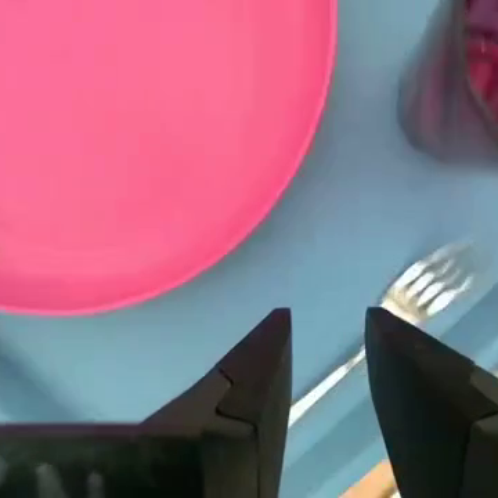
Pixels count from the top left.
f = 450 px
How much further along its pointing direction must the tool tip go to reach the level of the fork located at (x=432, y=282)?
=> Around 4.5 in.
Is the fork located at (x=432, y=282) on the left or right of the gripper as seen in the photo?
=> Right.
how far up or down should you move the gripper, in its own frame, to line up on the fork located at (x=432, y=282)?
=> Down: 1.6 in.
